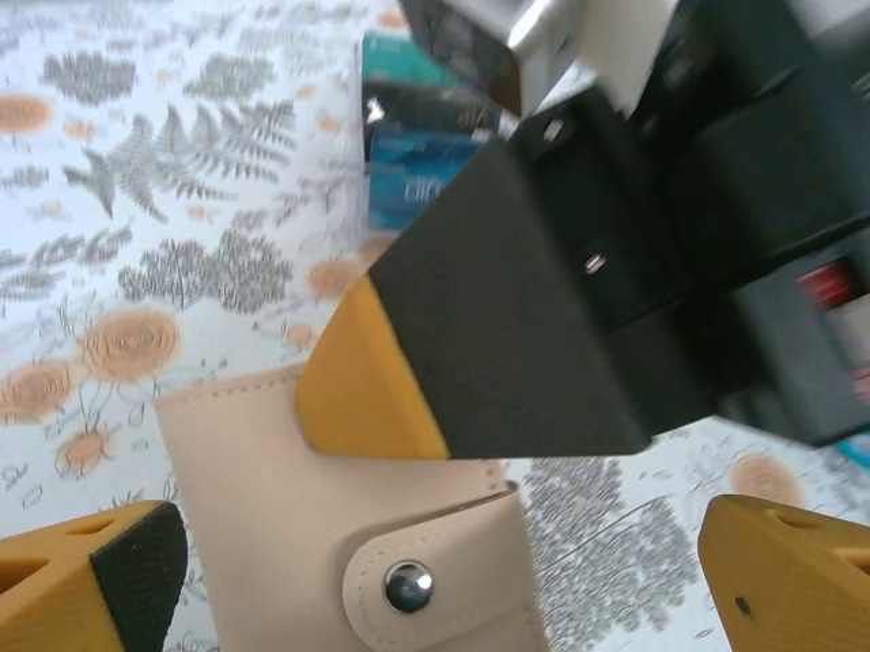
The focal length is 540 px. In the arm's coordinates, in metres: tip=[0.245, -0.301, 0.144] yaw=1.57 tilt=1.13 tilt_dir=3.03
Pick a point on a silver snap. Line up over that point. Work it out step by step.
Silver snap: at (409, 577)
Spot straight below the gripper: (424, 549)
Offset right in the image ~ -0.003 m
Offset up in the image ~ -0.005 m
Image right, in the arm's axes = (cos(yaw), sin(yaw)) = (cos(1.57), sin(1.57)) = (0.001, 1.000)
Image up, in the arm's axes = (-sin(yaw), cos(yaw)) = (-1.000, 0.001)
Move = offset right * image right + offset up * image up = -0.003 * (0.001, 1.000) + (-0.005) * (-1.000, 0.001) = (0.005, -0.003) m
Goal = tip + move = (0.245, -0.301) + (0.005, -0.003) = (0.250, -0.304) m
Length of the move = sqrt(0.005**2 + (-0.003)**2) = 0.006 m
Lined up before the move (within 0.02 m)? 0.006 < 0.02, so yes
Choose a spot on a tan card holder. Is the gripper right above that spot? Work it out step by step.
Tan card holder: at (331, 553)
Spot straight below the gripper: (424, 549)
Offset right in the image ~ -0.018 m
Offset up in the image ~ 0.001 m
Image right, in the arm's axes = (cos(yaw), sin(yaw)) = (cos(1.57), sin(1.57)) = (0.001, 1.000)
Image up, in the arm's axes = (-sin(yaw), cos(yaw)) = (-1.000, 0.001)
Move = offset right * image right + offset up * image up = -0.018 * (0.001, 1.000) + 0.001 * (-1.000, 0.001) = (-0.001, -0.018) m
Goal = tip + move = (0.245, -0.301) + (-0.001, -0.018) = (0.244, -0.319) m
Length of the move = sqrt((-0.001)**2 + (-0.018)**2) = 0.018 m
Lined up (within 0.02 m)? 0.018 < 0.02, so yes
